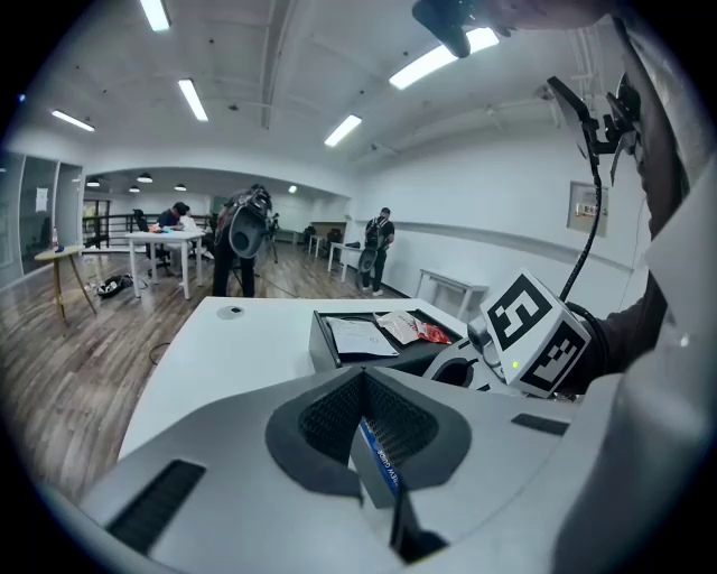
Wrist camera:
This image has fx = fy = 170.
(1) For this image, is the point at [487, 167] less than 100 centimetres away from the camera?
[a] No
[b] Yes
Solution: [a]
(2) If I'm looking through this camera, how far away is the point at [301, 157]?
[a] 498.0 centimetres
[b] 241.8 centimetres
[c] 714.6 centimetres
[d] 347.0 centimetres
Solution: [d]
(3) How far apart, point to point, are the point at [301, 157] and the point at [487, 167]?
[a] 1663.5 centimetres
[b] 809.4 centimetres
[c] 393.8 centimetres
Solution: [c]
